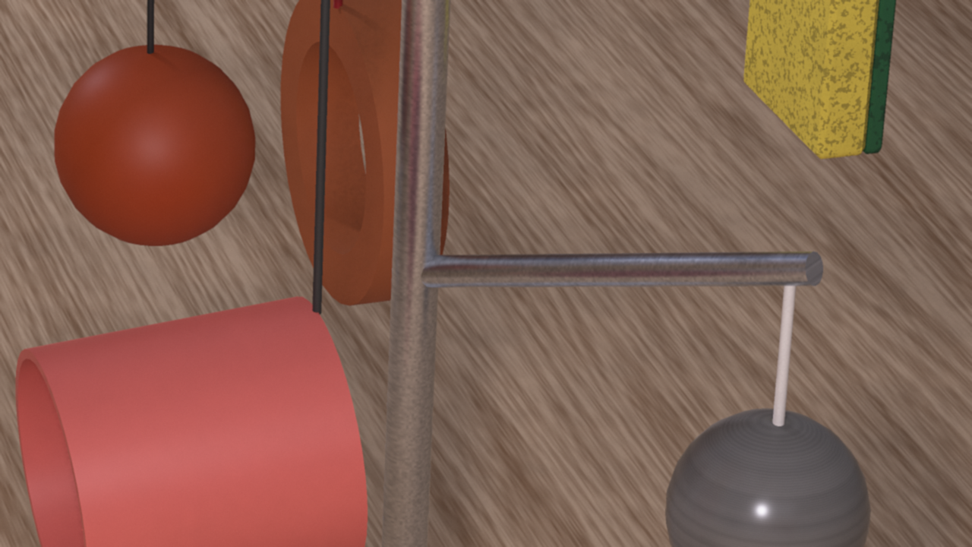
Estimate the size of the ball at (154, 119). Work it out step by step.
Physical size ≈ 6.6 cm
Edge pixels: (154, 45), (154, 245)
Size in the image = 245 - 45 = 200 px
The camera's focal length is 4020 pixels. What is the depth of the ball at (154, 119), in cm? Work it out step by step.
Depth = focal length × physical size / size in the image = 4020 × 6.6 / 200 = 132.7 cm
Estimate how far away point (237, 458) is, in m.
1.209
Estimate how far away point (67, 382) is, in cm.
120.9
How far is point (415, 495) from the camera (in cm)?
138.6
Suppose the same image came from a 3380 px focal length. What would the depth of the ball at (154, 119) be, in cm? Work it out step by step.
Depth = focal length × physical size / size in the image = 3380 × 6.6 / 200 = 111.5 cm
